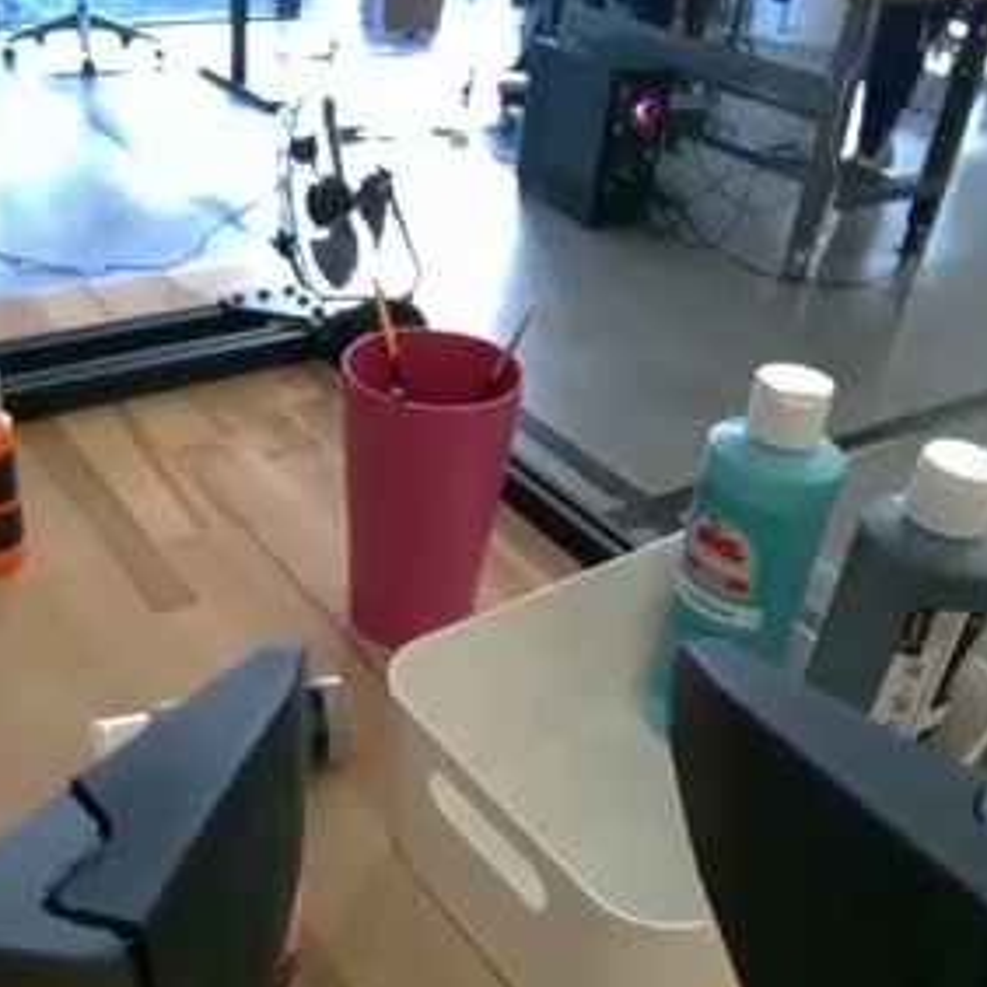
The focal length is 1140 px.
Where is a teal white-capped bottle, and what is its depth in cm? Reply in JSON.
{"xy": [775, 467], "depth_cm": 40.3}
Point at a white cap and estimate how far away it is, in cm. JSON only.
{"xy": [953, 495], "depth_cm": 35.6}
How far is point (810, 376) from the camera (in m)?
0.41
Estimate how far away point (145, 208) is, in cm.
337.6
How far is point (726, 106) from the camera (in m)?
3.56
